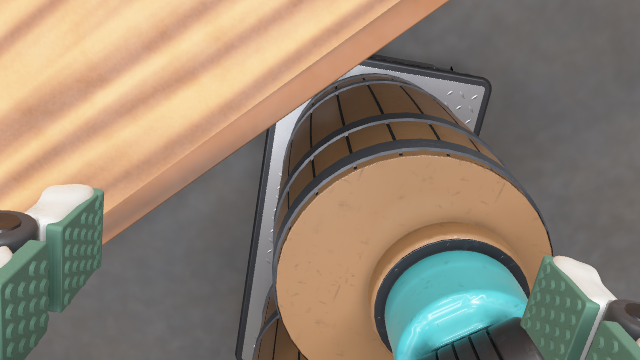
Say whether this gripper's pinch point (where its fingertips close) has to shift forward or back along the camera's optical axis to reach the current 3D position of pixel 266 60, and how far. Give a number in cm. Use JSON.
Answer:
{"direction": "forward", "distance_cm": 39.7}

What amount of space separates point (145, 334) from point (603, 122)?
138.0cm

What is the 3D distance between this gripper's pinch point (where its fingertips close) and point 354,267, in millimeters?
556

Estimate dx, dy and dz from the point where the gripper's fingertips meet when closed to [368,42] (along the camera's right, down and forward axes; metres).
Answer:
(0.047, -0.157, 0.393)

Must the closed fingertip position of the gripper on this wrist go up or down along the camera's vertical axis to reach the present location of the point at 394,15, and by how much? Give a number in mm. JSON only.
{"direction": "up", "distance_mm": 181}

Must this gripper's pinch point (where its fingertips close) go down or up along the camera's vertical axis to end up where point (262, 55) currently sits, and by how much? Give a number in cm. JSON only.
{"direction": "up", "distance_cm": 14.4}

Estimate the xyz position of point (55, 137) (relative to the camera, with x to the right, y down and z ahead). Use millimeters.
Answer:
(-274, -44, 570)

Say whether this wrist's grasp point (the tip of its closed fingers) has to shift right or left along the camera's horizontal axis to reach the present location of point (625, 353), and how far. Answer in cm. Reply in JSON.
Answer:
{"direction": "right", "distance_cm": 6.1}

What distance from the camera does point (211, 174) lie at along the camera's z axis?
1.432 meters

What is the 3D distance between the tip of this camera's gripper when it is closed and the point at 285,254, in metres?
0.546

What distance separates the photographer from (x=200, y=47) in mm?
540

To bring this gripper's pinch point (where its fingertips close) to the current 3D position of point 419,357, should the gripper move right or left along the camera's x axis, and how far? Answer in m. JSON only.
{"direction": "right", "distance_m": 0.101}

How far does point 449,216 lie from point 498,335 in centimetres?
19.5

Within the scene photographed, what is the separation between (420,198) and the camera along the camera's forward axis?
0.664 metres

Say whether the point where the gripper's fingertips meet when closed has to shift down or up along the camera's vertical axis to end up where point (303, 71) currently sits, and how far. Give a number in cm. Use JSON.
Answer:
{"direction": "up", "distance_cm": 13.0}

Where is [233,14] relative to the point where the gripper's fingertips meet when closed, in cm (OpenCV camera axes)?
(-8.4, -18.1, 38.2)

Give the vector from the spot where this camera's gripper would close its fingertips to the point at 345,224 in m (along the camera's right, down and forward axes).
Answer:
(0.030, 0.033, 0.527)

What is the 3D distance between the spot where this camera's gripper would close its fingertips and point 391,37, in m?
0.429

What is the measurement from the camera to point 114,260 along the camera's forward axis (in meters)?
1.515
